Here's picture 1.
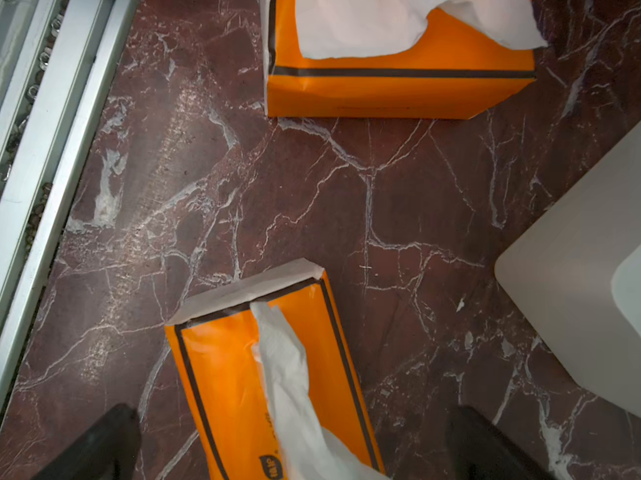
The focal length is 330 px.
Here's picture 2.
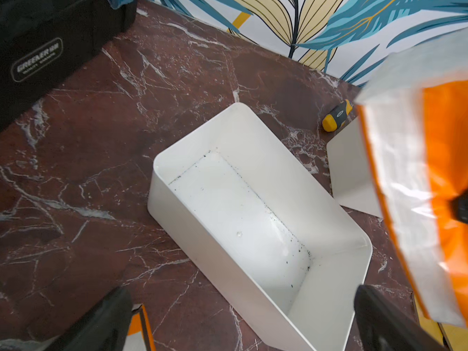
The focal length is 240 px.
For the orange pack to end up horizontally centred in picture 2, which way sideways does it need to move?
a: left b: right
a
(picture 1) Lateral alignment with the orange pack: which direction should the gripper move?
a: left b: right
a
